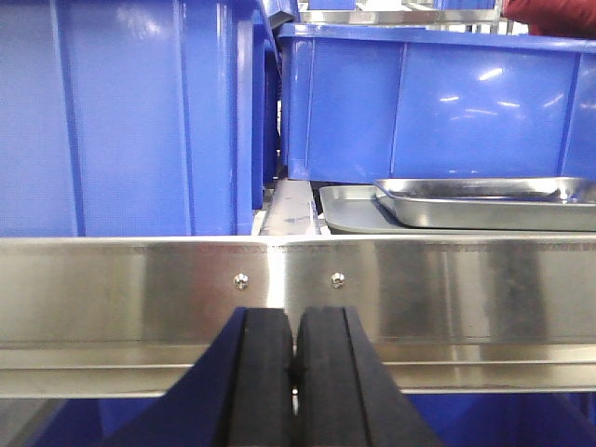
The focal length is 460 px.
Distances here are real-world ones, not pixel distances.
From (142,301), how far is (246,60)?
0.161 metres

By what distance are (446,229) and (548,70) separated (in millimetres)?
283

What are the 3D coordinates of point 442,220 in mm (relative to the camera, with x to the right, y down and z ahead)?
(126, 13, 367)

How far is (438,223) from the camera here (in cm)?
37.0

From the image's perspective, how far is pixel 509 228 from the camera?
0.378m

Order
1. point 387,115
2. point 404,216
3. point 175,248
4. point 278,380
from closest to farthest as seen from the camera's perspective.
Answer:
point 278,380, point 175,248, point 404,216, point 387,115

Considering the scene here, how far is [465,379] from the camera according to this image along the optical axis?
10.76 inches

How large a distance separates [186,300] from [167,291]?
0.012 m

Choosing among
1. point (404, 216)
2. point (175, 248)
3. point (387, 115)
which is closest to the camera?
point (175, 248)

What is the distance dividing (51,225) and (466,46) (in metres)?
0.447

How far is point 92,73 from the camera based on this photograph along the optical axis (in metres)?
0.280

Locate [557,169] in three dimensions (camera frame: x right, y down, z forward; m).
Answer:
(0.315, -0.040, 0.536)

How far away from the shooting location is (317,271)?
0.268 m

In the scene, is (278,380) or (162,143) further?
(162,143)

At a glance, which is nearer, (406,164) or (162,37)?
(162,37)

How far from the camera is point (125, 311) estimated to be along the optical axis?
26.5 cm

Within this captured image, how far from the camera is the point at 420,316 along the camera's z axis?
0.268 metres

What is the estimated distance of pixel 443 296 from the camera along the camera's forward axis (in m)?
0.267

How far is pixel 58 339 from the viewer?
0.268 m

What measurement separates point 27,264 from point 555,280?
305mm

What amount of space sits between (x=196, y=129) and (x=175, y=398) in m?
0.228

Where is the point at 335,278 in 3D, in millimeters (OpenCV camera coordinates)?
(30, 44, 268)

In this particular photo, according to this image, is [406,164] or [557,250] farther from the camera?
[406,164]
